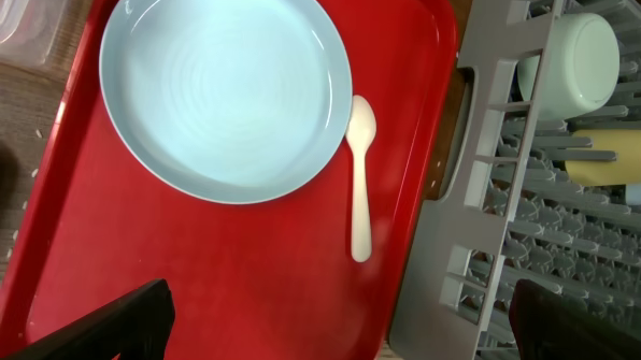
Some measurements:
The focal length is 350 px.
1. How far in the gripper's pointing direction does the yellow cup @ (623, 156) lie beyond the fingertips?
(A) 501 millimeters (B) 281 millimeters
B
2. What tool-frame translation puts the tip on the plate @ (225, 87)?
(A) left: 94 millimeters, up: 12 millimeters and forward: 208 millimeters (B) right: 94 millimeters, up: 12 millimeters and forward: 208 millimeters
A
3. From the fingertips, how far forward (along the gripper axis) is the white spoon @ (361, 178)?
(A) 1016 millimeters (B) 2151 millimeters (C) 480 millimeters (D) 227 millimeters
D
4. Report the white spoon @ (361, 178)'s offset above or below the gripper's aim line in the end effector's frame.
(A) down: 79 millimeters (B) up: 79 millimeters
A
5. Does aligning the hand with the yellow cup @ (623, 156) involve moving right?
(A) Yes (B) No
A
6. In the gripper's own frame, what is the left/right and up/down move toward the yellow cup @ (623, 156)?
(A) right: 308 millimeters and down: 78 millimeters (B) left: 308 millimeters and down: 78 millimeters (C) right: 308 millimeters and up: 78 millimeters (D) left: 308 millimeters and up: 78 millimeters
A
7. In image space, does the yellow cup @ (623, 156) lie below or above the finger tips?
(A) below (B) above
B
